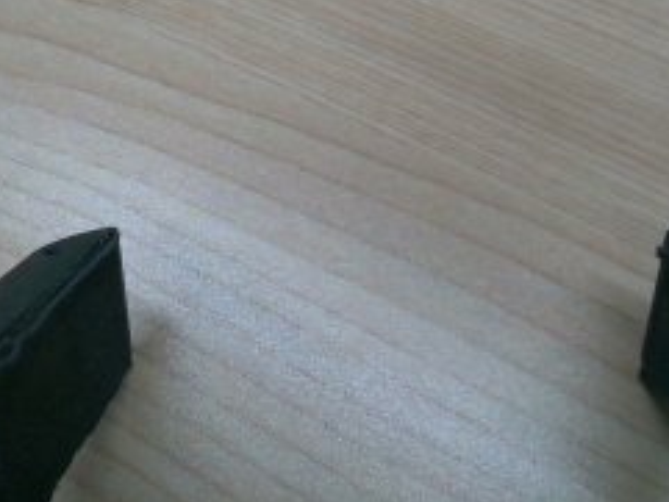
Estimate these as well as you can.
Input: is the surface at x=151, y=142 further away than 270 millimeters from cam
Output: no
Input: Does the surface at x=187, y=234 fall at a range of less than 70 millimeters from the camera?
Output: no
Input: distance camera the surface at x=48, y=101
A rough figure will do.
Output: ~126 millimeters
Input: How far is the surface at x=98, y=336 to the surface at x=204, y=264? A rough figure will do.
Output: ~36 millimeters
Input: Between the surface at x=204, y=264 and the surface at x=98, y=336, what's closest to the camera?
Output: the surface at x=98, y=336
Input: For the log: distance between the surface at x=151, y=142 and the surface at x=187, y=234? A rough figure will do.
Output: ~22 millimeters
